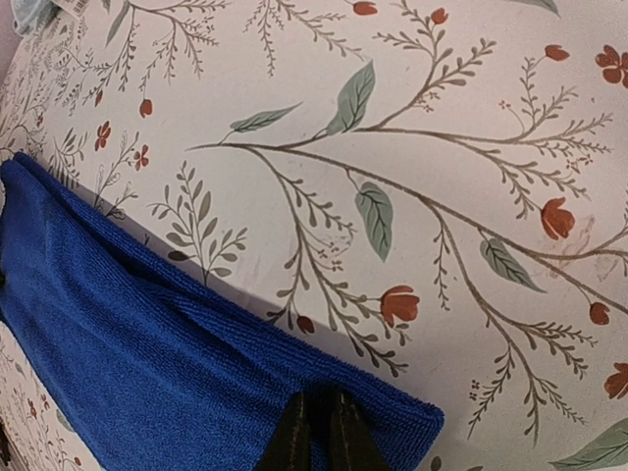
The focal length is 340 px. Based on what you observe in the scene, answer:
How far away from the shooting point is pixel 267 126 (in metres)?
0.114

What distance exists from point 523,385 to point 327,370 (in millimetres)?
59

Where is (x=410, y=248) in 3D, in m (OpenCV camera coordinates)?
(0.027, 0.005, 0.094)

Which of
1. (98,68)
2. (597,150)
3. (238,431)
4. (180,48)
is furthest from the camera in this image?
(98,68)

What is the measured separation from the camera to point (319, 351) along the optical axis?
0.098 m

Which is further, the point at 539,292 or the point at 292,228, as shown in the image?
the point at 292,228

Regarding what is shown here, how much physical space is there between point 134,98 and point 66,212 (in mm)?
72

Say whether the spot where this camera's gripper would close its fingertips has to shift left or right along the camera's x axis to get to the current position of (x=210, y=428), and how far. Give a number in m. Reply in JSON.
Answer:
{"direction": "left", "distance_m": 0.041}

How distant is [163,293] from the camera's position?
0.117 m

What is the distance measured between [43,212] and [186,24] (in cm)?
13.4

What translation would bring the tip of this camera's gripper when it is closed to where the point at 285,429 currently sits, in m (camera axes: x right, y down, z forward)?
(-0.009, -0.005, -0.023)

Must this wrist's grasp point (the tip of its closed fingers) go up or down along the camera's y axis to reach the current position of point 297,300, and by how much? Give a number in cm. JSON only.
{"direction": "up", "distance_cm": 3.1}

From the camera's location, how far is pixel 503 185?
8.5 cm

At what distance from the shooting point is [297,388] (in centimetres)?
9.7

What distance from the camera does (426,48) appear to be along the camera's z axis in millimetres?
95

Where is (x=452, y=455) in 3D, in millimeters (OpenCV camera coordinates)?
(43, 70, 83)

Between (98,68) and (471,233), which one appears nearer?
(471,233)

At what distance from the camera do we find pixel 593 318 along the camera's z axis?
71mm

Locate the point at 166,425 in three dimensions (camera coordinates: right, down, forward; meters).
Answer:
(-0.064, 0.082, 0.117)

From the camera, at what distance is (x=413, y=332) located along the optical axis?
92 mm

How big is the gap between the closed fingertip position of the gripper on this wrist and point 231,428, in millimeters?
38

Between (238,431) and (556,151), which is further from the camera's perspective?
(238,431)

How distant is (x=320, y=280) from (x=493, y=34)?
10.0cm

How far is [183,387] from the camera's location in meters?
0.111

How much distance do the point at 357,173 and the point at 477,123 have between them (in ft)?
0.132

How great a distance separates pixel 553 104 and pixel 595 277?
0.053m

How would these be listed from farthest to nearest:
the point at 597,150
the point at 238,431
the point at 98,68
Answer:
1. the point at 98,68
2. the point at 238,431
3. the point at 597,150
